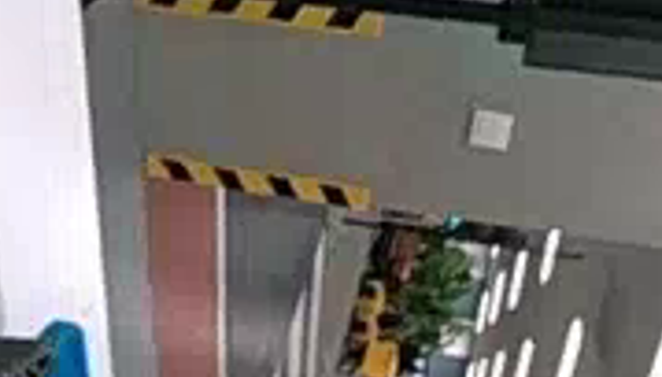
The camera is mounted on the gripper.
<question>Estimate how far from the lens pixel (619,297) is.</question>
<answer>Around 6.19 m</answer>
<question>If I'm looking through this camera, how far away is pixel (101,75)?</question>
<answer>Around 2.38 m</answer>
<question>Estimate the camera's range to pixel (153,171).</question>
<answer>Around 2.76 m</answer>
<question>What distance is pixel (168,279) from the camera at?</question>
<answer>Around 3.30 m</answer>
